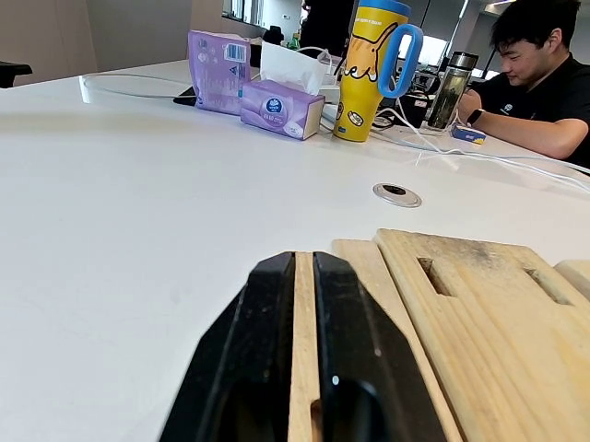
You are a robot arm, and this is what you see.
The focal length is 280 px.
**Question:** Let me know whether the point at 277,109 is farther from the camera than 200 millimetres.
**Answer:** yes

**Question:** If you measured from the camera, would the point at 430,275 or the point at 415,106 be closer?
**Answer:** the point at 430,275

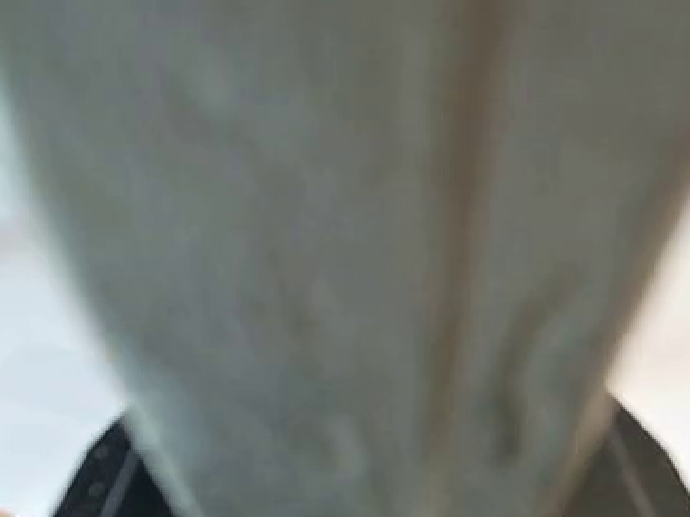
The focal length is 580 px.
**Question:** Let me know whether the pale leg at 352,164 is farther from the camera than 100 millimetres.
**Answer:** no

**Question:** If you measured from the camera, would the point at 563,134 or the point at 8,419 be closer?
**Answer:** the point at 563,134

